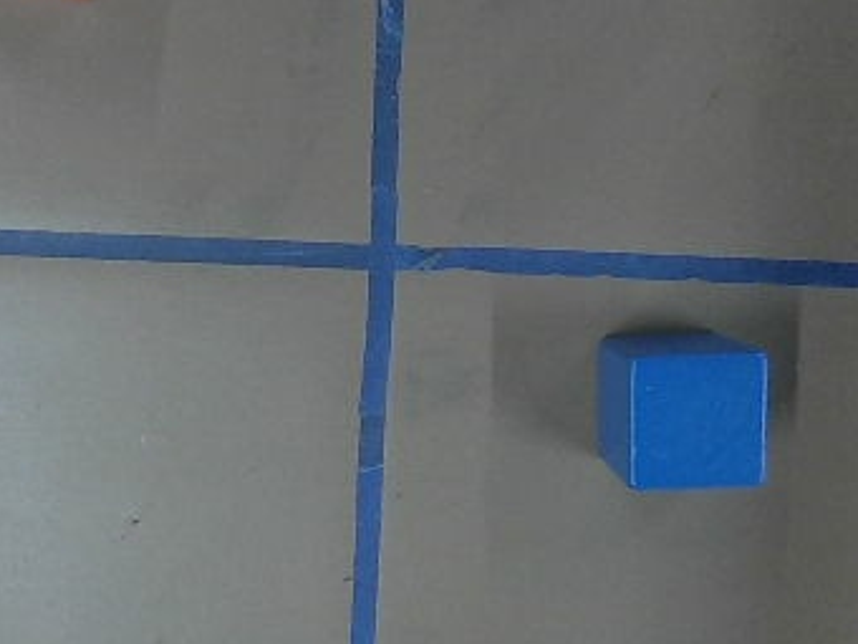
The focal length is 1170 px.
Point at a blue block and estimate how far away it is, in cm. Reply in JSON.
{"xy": [682, 392], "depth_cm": 41.1}
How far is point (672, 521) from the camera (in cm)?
47.0
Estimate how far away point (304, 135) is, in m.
0.44
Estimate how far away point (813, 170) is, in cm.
44.8
